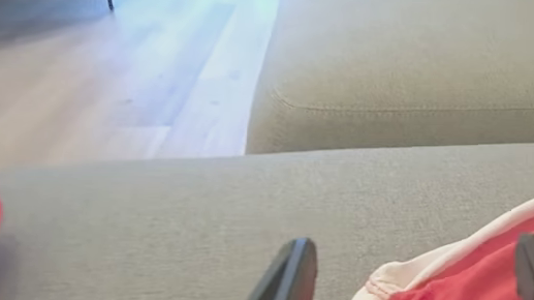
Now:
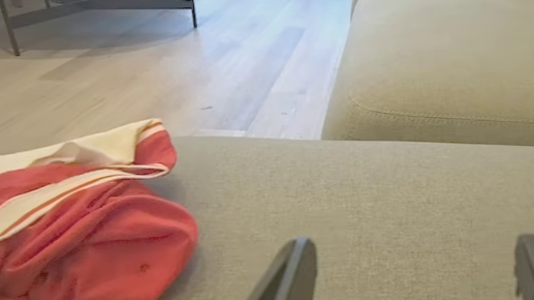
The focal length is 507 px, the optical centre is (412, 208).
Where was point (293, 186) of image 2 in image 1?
[181, 243]
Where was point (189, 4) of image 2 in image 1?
out of view
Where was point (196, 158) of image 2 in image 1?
[50, 206]
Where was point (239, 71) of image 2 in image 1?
[162, 57]
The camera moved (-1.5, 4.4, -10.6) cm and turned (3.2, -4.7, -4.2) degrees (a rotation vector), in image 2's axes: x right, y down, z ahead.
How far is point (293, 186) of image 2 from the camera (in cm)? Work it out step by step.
In image 1: (181, 243)
Lens distortion: small
Corrected for the turn = (181, 243) rotated by (-3.2, 4.7, 4.2) degrees = (226, 255)
Disparity in y = 255 - 186 = 69 px
Pixels from centre = 255 - 208 = 47 px
Depth = (focal length × move down - pixels from centre × move ahead) / disparity = (507 × 4.4 - 47 × (-10.6)) / 69 = (2230.8 - (-498.2)) / 69 = 2729 / 69 = 39.6 cm
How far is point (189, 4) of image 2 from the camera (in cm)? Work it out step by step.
In image 1: out of view, so can't triangulate
Depth ≈ 225.8 cm
